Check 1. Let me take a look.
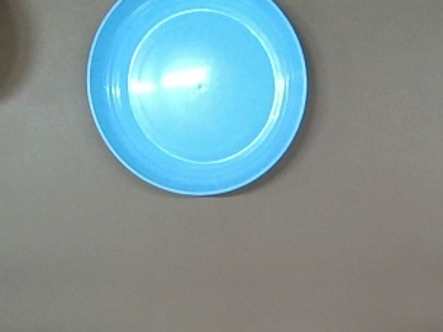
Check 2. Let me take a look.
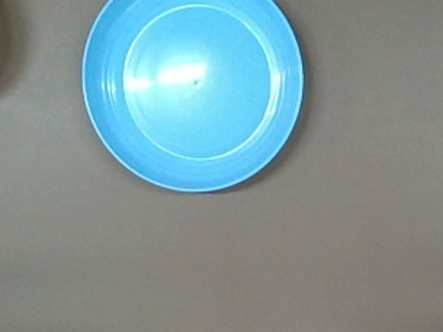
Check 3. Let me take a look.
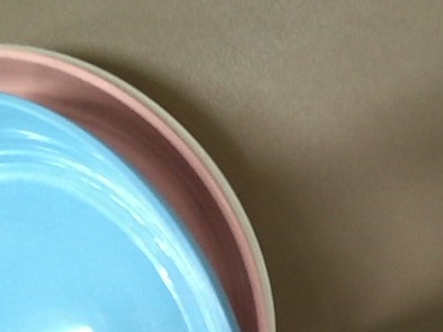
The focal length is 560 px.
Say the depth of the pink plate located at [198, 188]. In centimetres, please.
about 19 centimeters
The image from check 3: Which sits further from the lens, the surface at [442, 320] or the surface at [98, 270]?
the surface at [442, 320]
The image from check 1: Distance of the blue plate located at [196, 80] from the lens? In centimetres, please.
about 54 centimeters
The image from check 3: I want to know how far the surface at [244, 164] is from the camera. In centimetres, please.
about 21 centimeters
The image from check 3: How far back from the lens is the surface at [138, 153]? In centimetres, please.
about 18 centimeters
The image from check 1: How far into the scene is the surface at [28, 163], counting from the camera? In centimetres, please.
about 58 centimeters
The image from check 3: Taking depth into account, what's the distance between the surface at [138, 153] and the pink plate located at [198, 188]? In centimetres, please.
about 2 centimeters
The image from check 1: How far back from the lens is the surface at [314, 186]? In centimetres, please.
about 53 centimeters
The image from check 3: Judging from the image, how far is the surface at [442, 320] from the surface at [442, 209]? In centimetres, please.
about 4 centimeters
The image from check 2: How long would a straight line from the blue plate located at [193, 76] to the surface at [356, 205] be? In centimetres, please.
about 19 centimeters
